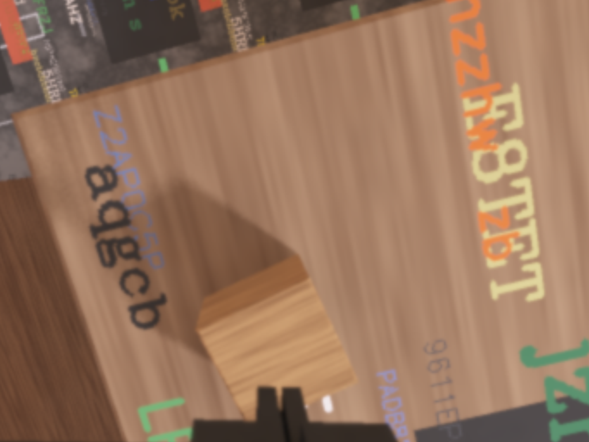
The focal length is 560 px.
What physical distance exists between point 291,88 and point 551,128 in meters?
0.07

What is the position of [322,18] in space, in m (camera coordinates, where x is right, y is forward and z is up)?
(0.031, 0.741, 0.248)

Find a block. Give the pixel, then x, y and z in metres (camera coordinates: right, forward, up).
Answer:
[273,337], at (-0.005, 0.129, -0.027)

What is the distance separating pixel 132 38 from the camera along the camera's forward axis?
0.72 m

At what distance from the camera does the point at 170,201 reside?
5.99 inches

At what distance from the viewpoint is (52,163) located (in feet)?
0.49

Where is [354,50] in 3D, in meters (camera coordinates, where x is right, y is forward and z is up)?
(0.015, 0.152, 0.043)

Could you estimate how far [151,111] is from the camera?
0.15 metres

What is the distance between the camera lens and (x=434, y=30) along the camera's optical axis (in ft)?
0.50

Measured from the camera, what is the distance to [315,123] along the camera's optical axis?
6.03 inches

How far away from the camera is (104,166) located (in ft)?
0.49

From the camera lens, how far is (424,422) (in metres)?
0.17
